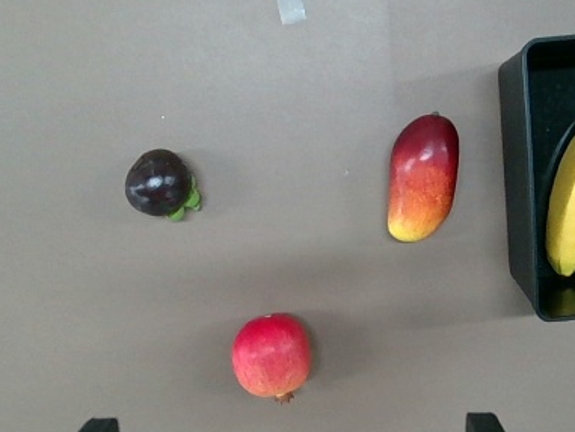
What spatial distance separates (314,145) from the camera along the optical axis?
0.575 metres

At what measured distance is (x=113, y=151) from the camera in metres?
0.588

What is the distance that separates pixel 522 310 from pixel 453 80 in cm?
24.7

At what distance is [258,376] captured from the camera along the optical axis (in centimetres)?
54.7

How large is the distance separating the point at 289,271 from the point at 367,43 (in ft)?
0.781

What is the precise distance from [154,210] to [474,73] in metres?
0.332

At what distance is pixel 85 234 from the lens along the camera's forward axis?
0.603 metres

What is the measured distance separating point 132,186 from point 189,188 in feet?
0.166

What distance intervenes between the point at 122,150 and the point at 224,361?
23.8 centimetres

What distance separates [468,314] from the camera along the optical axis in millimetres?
596

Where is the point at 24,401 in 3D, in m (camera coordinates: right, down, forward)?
(-0.275, 0.194, 0.638)

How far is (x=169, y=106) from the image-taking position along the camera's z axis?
577 millimetres

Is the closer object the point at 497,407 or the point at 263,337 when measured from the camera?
the point at 263,337

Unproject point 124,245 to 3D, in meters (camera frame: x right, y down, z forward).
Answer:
(-0.163, 0.029, 0.603)

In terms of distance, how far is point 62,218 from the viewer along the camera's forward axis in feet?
1.975

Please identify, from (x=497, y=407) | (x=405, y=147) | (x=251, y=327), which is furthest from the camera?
(x=497, y=407)

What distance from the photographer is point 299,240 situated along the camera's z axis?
59.1 centimetres

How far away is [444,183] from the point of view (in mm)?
524

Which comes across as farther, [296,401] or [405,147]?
[296,401]

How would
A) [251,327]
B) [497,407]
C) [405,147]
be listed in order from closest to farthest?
[405,147], [251,327], [497,407]

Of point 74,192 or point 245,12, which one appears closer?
point 245,12

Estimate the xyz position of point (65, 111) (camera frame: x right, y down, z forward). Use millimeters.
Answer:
(-214, -102, 583)

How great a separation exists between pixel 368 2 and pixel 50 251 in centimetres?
40.0
